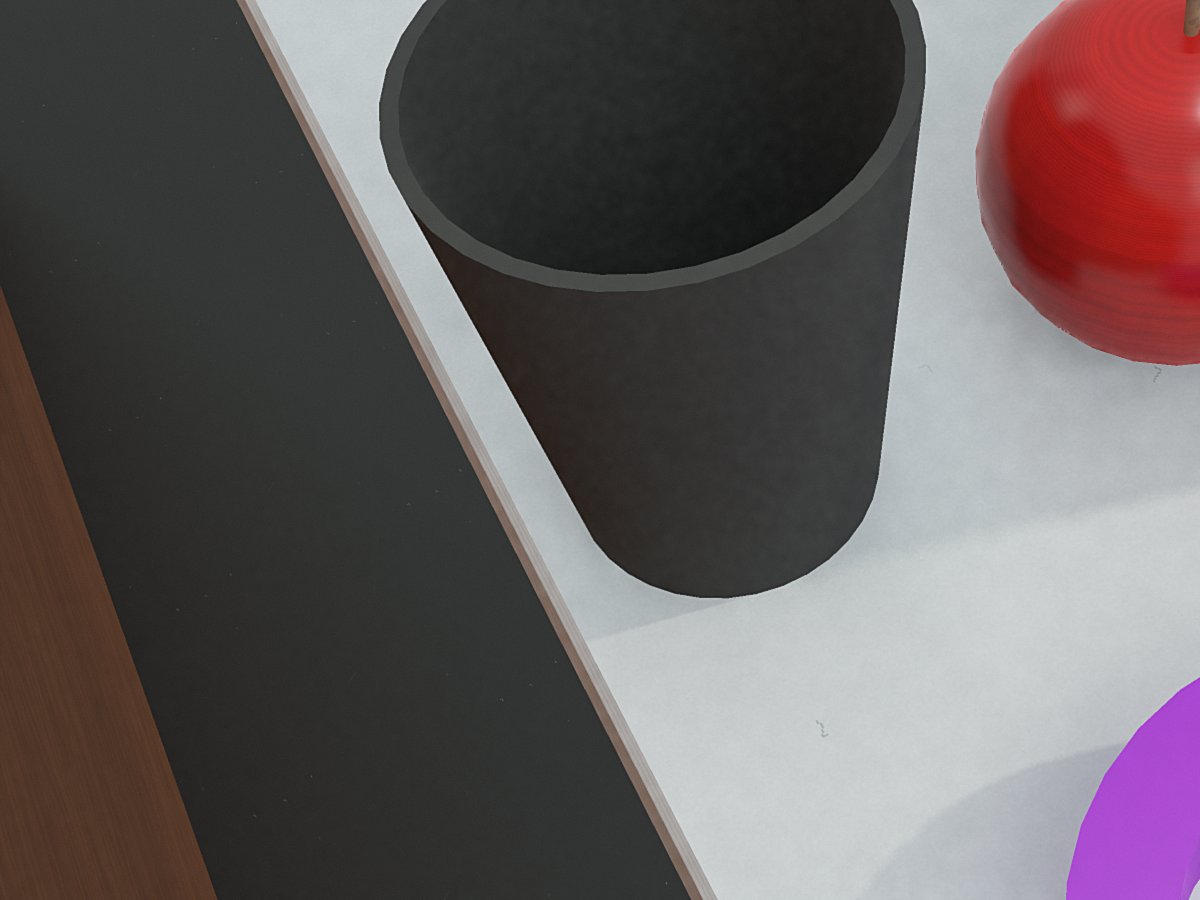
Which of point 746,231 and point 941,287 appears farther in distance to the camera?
point 941,287

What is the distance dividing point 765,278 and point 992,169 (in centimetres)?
9.3

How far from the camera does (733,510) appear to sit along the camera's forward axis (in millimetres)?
353

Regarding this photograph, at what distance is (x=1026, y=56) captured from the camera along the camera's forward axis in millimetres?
371

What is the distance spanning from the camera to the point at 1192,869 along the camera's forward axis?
32.7 cm

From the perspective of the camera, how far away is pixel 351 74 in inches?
18.71

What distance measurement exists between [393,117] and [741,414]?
0.226ft

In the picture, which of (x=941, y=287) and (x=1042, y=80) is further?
(x=941, y=287)

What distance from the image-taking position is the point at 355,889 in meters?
1.325

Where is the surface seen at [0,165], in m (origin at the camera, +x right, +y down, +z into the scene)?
(-0.487, -0.231, 1.740)

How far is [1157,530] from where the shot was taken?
37.7cm

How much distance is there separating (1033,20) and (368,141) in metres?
0.144

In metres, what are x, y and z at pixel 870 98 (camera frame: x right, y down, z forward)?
(0.043, -0.055, 0.338)

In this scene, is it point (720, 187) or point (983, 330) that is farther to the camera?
point (983, 330)

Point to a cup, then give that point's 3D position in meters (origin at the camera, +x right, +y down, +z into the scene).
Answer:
[665, 169], at (0.012, -0.049, 0.378)

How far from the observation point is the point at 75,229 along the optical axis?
1686mm

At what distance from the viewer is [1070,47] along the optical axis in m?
0.363

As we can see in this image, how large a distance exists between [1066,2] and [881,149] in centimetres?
9.5
